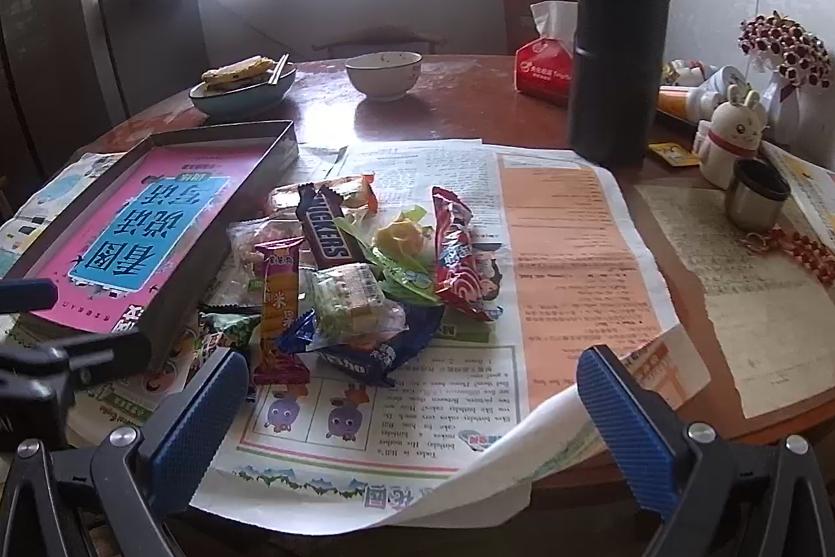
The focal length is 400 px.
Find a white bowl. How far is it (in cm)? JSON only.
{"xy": [381, 76], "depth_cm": 51.1}
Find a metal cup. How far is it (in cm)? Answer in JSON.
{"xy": [755, 195], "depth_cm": 25.8}
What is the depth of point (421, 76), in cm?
66.4
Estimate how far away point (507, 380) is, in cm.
19.8
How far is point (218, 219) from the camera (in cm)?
27.0
